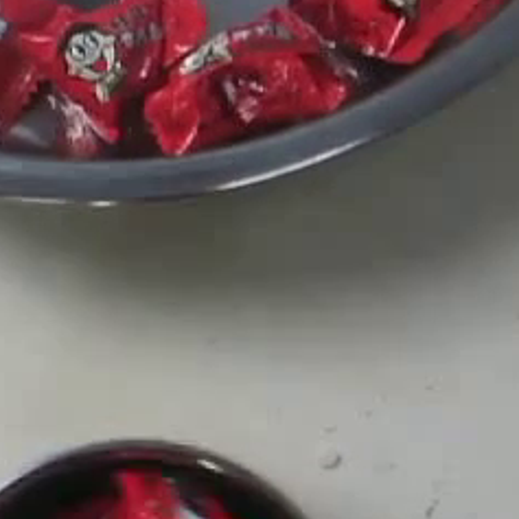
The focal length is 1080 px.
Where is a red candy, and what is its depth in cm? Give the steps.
Pixel: (266, 73)
Edge pixels: (152, 127), (327, 50)
Apparent span = sqrt((327 - 152)^2 + (127 - 50)^2) = 191 px
Actual span: about 3.8 cm
Depth = focal length * actual span / apparent span = 1080 * 3.8 / 191 = 21.5 cm
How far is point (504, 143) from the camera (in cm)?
23.3
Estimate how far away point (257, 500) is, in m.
0.15
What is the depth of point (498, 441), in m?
0.22
